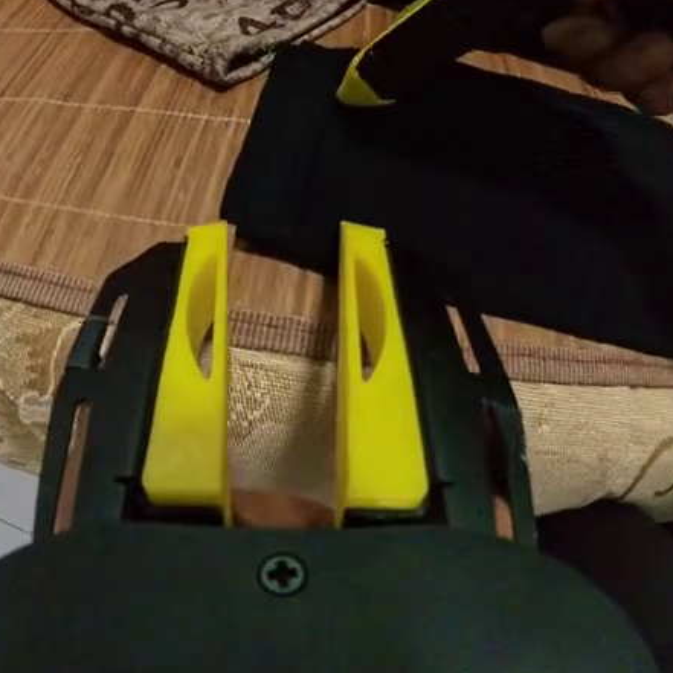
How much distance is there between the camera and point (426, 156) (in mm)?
259

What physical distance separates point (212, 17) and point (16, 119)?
0.572 ft

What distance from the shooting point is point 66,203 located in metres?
0.21

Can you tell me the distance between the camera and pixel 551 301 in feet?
0.81

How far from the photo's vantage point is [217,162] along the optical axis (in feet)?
0.79

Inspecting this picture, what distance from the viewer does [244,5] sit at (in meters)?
0.28

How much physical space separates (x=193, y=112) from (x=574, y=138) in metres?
0.29

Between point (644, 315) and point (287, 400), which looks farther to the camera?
point (644, 315)

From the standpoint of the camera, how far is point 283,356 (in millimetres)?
218

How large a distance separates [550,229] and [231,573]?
0.28 m

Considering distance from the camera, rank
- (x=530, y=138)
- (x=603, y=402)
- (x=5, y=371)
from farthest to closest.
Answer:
(x=530, y=138) > (x=603, y=402) > (x=5, y=371)

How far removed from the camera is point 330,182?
24.0cm

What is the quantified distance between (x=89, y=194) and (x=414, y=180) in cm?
20.0

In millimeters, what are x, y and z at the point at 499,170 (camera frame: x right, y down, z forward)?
(114, -107, 267)

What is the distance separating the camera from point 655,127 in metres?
0.33

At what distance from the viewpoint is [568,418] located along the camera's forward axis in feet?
0.79

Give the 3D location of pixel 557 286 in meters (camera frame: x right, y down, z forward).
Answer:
(0.138, -0.026, 0.250)

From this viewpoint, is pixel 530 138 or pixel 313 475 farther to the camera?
pixel 530 138

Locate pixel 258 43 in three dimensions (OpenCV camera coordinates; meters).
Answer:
(-0.053, -0.208, 0.257)

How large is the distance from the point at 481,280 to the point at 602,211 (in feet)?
0.42

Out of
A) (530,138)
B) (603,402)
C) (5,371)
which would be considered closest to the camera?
(5,371)

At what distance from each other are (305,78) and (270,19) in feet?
0.29

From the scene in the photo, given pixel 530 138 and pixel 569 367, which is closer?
pixel 569 367
